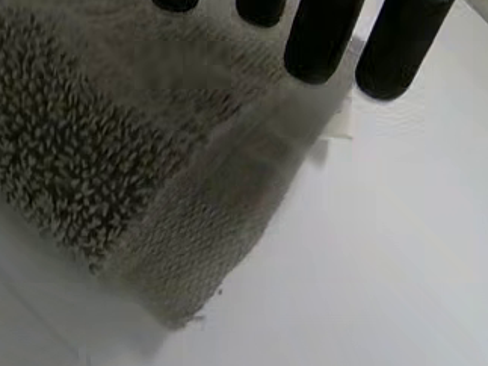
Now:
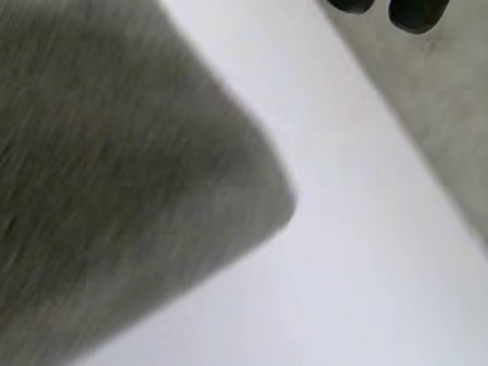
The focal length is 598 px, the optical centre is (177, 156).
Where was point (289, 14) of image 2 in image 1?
out of view
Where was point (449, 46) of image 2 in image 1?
out of view
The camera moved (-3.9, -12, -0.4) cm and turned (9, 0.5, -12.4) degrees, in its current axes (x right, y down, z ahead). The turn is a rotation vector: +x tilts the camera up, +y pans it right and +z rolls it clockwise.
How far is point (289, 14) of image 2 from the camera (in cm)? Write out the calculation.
Same point in image 1: out of view, so can't triangulate
Depth by eye ≈ 54.8 cm
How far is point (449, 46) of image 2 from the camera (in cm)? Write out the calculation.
Same point in image 1: out of view, so can't triangulate
Depth by eye ≈ 55.6 cm
